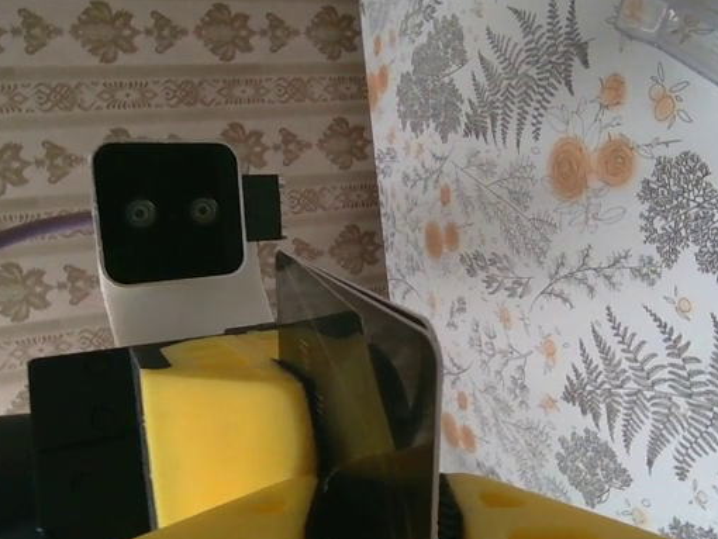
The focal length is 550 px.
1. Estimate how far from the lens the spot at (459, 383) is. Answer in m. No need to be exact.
0.54 m
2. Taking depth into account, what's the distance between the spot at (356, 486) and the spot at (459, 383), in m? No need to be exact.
0.48 m
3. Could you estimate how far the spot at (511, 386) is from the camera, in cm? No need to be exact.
45 cm
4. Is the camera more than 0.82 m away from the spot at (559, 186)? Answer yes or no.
No
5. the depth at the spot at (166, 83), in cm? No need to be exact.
67 cm
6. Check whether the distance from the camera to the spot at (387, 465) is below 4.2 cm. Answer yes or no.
No
